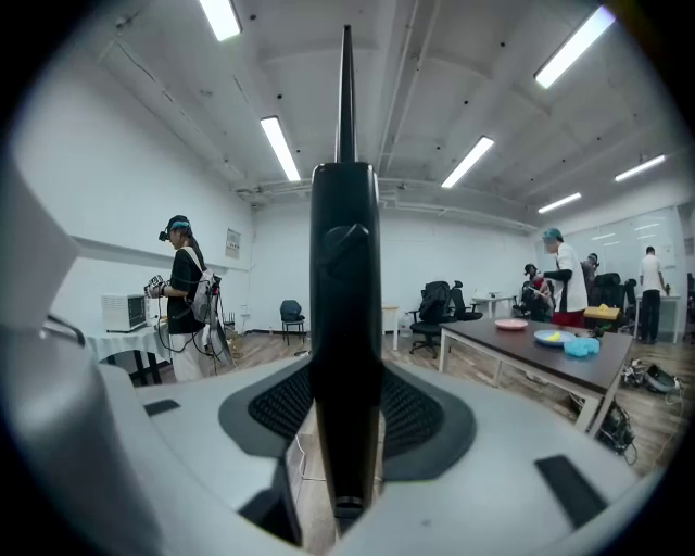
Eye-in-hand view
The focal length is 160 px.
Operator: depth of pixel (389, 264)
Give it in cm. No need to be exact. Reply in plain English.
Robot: 341 cm or so.
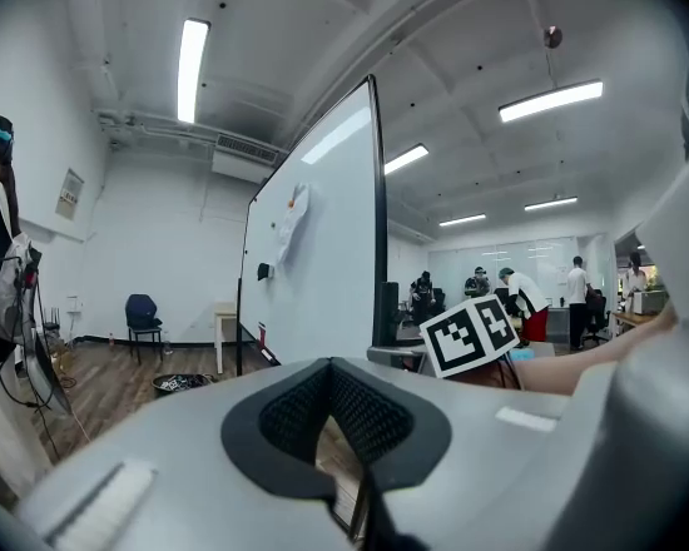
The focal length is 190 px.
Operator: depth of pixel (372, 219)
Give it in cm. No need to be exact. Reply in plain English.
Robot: 34 cm or so.
